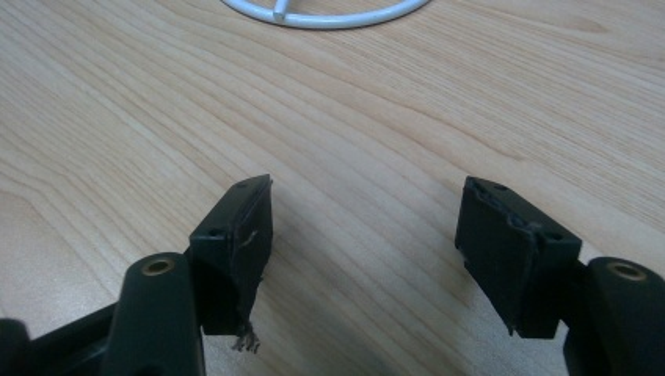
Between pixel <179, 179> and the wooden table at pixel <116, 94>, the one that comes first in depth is pixel <179, 179>.
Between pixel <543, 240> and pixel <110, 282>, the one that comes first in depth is pixel <543, 240>.
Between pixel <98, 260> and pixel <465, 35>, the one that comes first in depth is pixel <98, 260>.
